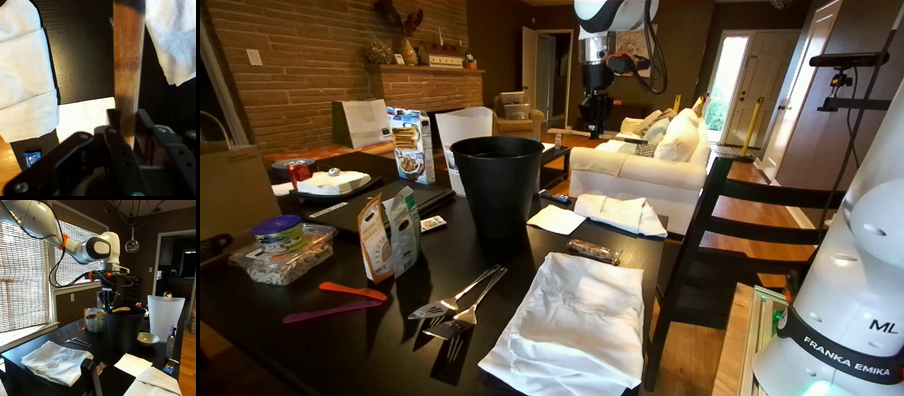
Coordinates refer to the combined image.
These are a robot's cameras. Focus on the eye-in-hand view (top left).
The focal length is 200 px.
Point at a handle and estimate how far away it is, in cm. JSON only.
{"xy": [128, 54], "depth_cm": 13.2}
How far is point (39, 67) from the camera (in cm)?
46.6
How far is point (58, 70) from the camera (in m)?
0.492
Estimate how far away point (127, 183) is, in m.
0.076
